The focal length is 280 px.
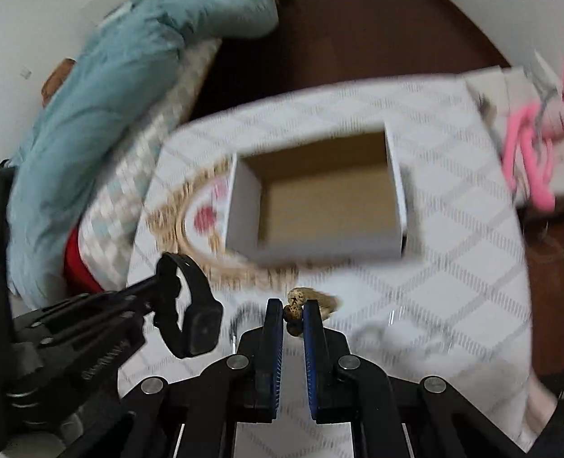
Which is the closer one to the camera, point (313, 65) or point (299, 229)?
point (299, 229)

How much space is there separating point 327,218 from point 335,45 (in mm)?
1238

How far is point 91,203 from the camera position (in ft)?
1.601

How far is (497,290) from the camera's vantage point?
228mm

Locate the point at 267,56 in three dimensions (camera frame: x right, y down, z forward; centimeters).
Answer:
(-8.7, -93.8, 130.1)

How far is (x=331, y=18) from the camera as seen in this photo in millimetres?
1276

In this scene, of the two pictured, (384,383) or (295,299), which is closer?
(384,383)

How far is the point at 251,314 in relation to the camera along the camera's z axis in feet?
1.072

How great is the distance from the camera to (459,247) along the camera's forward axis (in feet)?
0.861

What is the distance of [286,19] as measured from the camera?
144.1 cm

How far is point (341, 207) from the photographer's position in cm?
33.2

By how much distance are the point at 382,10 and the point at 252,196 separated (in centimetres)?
161.0

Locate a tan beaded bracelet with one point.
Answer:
(299, 304)

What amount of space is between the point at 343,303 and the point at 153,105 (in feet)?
2.061

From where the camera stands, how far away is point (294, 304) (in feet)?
0.422

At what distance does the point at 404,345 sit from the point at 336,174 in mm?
224

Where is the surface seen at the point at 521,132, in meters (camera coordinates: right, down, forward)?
(0.602, -0.251, 0.477)
